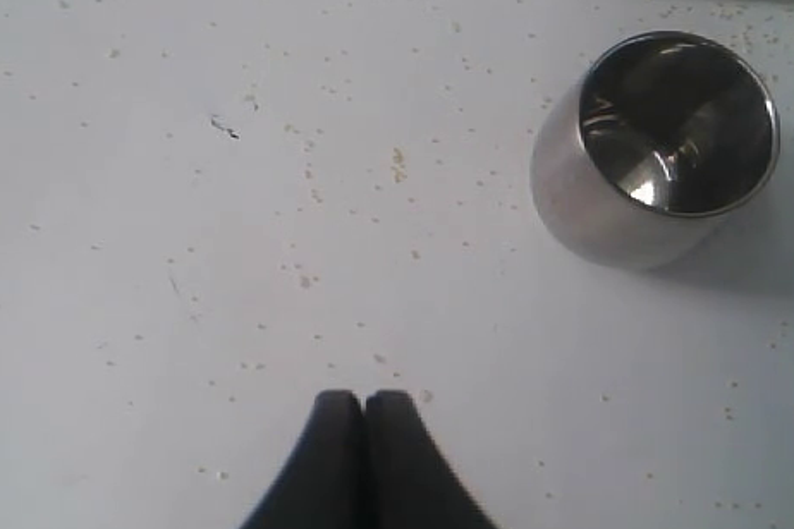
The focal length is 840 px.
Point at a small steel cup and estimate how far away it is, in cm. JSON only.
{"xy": [659, 145], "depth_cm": 33.6}
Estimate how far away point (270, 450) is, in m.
0.31
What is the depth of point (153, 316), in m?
0.33
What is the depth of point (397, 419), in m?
0.10
